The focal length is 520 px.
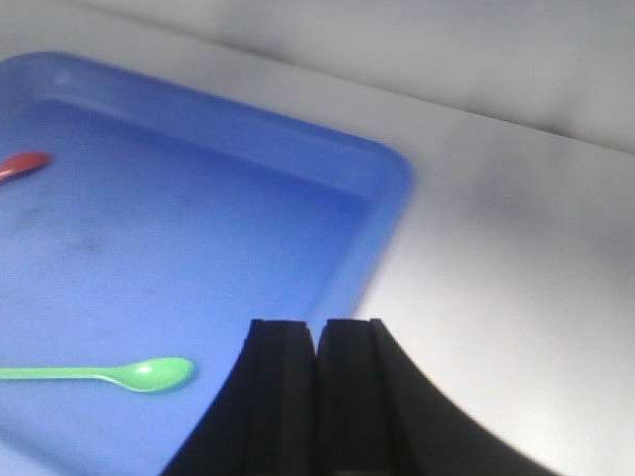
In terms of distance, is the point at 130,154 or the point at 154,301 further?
the point at 130,154

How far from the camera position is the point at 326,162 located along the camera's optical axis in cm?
34.5

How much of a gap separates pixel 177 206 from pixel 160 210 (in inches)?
0.41

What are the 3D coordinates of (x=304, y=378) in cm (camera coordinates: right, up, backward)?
(-0.2, -2.6, -9.8)

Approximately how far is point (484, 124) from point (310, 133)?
0.17 metres

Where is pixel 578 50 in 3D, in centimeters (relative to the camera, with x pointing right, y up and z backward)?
(19.2, 13.9, -38.2)

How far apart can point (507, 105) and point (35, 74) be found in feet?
1.23

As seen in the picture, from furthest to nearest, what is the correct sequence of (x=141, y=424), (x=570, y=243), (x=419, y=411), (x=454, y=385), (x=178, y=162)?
1. (x=178, y=162)
2. (x=570, y=243)
3. (x=454, y=385)
4. (x=141, y=424)
5. (x=419, y=411)

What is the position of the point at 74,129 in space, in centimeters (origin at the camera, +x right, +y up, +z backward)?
(-17.8, 8.0, -38.1)

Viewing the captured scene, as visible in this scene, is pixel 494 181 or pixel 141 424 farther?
pixel 494 181

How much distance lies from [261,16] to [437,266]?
30.5 cm

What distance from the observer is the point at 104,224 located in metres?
0.31

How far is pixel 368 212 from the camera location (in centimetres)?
33.0

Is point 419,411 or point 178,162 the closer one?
point 419,411

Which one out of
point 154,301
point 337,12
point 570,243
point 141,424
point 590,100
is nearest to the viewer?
point 141,424

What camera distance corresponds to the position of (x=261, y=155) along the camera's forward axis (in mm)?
361

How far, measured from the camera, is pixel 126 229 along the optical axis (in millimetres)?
312

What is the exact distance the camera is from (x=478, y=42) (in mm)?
409

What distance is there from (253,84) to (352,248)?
0.788 ft

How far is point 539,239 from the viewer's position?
1.085 ft

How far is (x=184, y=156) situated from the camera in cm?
36.6

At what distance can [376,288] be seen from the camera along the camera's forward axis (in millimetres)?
294

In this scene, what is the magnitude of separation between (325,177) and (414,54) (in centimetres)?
16.4
